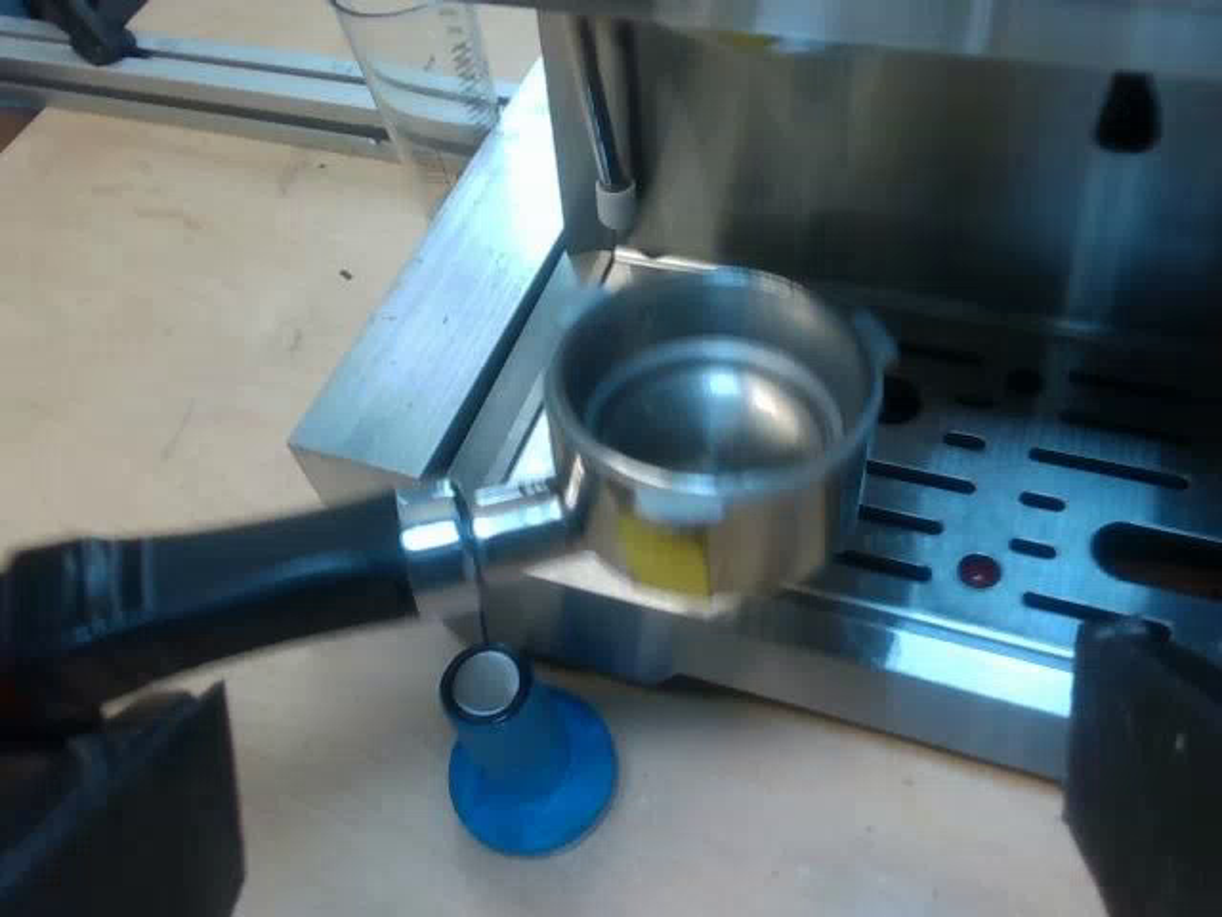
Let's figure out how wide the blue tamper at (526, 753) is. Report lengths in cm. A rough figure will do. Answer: 5 cm
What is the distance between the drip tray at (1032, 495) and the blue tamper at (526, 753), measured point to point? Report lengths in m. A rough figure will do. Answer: 0.16 m
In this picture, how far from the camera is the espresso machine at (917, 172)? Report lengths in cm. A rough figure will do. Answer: 34 cm
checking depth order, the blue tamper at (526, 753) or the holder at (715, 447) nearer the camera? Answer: the holder
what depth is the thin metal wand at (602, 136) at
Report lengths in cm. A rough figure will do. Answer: 36 cm
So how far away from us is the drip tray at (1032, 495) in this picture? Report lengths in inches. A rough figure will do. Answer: 13 in
